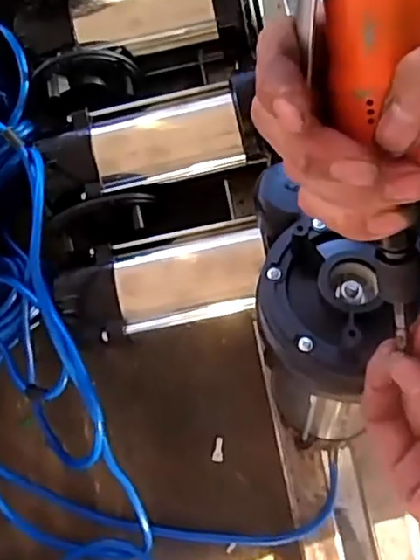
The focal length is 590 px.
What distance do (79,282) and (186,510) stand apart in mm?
241

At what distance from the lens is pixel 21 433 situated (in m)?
0.61

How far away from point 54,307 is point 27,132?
188 mm

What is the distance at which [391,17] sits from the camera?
0.18 m

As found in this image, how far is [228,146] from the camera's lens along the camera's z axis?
0.53 m

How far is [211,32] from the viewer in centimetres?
53.2

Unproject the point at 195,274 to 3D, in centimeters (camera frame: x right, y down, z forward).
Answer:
(-1.3, -0.8, 51.7)

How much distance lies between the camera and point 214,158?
1.732ft

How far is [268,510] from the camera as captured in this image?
591 mm

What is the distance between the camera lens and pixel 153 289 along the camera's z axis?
517 mm

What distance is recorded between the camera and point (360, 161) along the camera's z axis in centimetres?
19.3

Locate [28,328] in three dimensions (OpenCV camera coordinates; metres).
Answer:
(-0.173, 0.042, 0.580)

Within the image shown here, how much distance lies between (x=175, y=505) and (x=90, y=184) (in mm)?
311

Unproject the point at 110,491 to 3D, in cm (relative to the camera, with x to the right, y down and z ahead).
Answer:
(-9.5, 19.7, 60.4)

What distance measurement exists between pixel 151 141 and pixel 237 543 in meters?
0.38

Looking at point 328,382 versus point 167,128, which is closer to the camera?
point 328,382

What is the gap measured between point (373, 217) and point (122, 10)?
0.42 m

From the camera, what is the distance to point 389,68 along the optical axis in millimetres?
189

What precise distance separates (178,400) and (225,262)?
170mm
